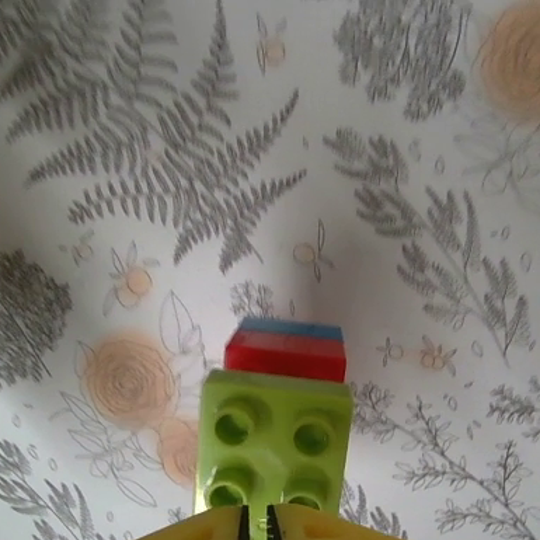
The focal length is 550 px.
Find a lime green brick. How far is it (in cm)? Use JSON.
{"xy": [277, 432], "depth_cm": 12.2}
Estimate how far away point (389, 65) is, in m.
0.192
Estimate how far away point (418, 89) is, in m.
0.193
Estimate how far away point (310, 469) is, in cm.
12.3
